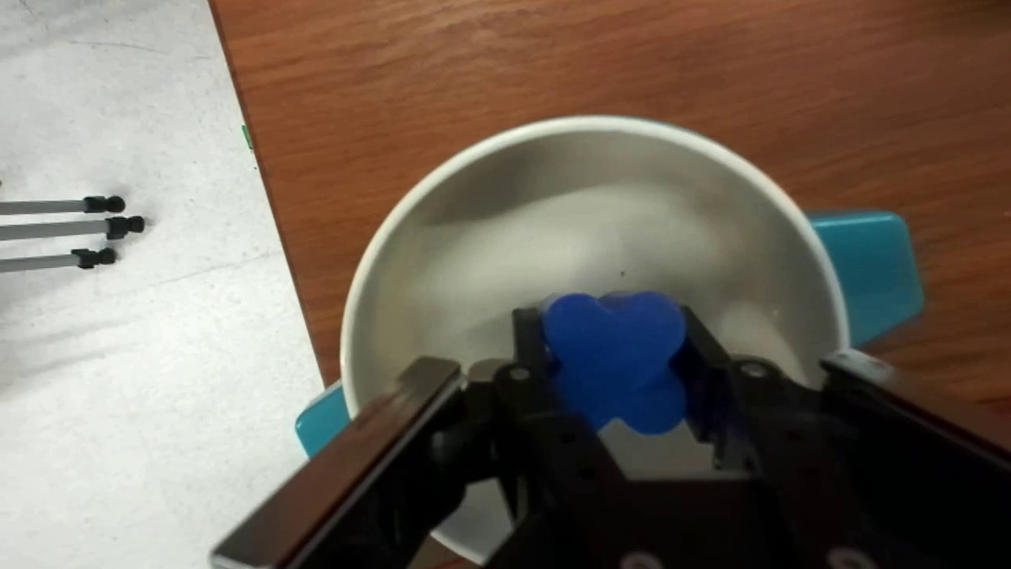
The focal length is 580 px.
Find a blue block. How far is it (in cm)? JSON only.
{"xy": [617, 355], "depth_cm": 14.8}
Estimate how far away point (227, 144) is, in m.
0.992
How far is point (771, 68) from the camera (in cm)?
18.0
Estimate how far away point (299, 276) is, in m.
0.211
